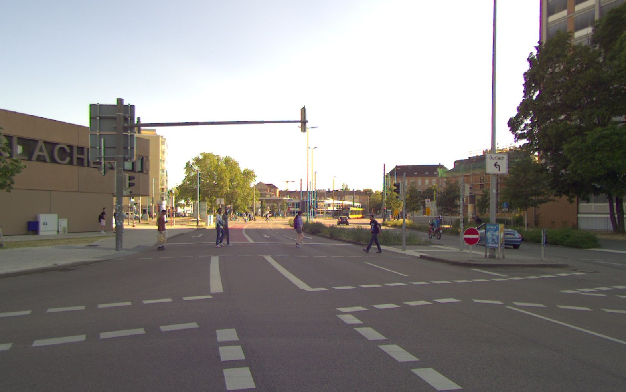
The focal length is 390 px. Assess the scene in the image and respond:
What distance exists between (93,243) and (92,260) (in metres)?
5.54

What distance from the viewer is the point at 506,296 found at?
25.9ft

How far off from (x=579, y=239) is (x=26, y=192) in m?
35.2

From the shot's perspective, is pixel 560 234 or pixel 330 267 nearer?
pixel 330 267

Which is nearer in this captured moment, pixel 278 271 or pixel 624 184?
pixel 278 271

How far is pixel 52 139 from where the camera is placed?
25.9 metres

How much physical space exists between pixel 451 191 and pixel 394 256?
2856cm

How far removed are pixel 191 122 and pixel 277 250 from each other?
6.66m

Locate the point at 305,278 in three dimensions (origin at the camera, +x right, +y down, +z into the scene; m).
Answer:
(-0.18, 1.84, 9.10)

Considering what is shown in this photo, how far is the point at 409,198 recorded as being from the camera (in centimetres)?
5395

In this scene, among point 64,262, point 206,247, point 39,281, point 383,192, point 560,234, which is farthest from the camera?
point 383,192

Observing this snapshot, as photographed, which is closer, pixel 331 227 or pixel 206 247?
pixel 206 247

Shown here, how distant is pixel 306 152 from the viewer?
49.9 metres

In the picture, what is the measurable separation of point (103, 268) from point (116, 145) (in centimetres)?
740

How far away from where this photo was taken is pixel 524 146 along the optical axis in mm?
35877

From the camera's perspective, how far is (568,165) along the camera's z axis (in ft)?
95.5

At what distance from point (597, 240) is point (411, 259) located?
1841 centimetres

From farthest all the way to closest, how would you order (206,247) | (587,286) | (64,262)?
(206,247) → (64,262) → (587,286)

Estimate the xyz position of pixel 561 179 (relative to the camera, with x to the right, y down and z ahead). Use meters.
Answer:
(21.02, -1.28, 34.75)

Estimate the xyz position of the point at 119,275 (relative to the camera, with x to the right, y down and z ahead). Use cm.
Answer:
(-465, 182, 907)

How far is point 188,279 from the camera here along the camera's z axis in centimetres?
859

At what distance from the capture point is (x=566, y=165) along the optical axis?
2943cm

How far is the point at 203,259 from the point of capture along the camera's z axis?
12.0m
